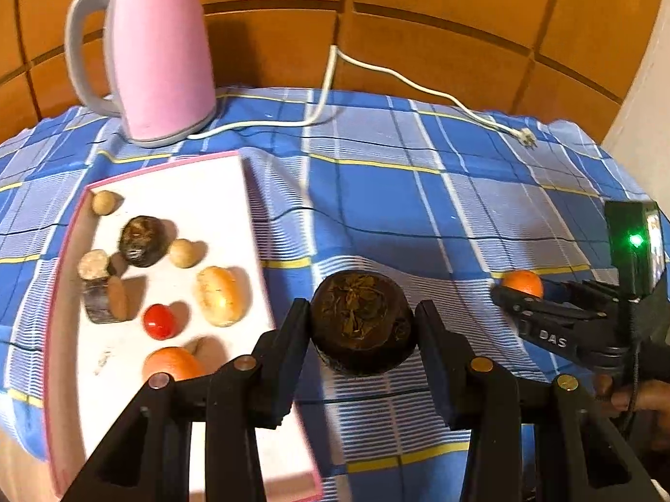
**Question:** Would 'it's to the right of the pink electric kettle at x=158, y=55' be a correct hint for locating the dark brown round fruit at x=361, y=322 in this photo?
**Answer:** yes

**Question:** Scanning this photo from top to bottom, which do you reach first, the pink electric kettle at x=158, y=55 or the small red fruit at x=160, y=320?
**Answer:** the pink electric kettle

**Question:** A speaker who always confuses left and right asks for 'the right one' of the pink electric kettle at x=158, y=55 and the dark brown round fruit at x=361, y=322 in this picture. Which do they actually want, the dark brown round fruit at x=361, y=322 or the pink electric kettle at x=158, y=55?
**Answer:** the pink electric kettle

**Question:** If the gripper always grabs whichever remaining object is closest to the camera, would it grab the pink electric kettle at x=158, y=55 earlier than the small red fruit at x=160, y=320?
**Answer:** no

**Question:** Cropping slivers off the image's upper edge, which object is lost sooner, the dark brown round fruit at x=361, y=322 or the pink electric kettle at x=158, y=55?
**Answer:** the pink electric kettle

